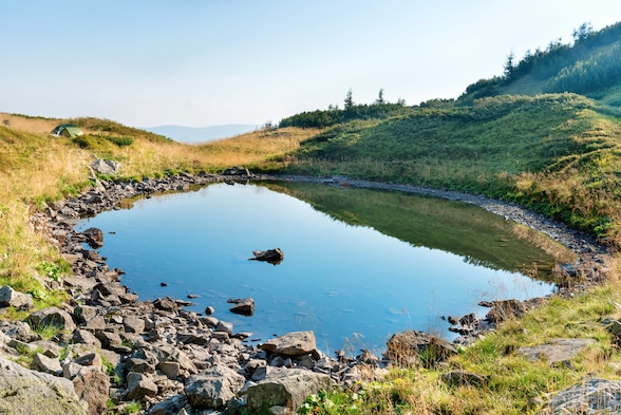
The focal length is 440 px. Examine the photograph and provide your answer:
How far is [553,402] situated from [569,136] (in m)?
43.0

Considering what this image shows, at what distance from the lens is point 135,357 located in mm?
8364

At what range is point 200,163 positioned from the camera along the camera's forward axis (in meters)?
48.3

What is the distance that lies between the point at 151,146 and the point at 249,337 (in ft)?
142

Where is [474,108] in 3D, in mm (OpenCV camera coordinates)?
(23863, -14429, 64205)

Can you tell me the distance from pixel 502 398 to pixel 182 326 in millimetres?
7940

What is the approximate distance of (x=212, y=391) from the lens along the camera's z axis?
722 centimetres

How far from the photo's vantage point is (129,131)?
58.4 metres

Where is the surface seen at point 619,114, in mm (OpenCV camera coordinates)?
(34334, -10332, 49107)

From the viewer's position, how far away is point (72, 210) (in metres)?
24.5

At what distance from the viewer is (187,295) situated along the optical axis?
1418 centimetres

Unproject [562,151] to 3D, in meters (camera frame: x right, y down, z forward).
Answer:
(22.01, -4.89, 38.60)

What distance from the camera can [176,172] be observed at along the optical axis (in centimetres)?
4294

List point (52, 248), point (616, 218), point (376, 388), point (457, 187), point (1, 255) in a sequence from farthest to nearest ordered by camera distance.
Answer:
point (457, 187)
point (616, 218)
point (52, 248)
point (1, 255)
point (376, 388)

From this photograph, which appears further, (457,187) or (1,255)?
(457,187)

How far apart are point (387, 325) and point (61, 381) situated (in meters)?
8.50

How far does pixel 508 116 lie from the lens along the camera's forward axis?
185 ft

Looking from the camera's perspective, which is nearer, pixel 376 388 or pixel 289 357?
pixel 376 388

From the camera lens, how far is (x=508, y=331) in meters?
10.2

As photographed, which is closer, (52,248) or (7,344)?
(7,344)

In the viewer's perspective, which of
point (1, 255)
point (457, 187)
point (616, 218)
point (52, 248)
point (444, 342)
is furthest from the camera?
point (457, 187)

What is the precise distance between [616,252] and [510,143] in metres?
32.3

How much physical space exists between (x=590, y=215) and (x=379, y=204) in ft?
46.5
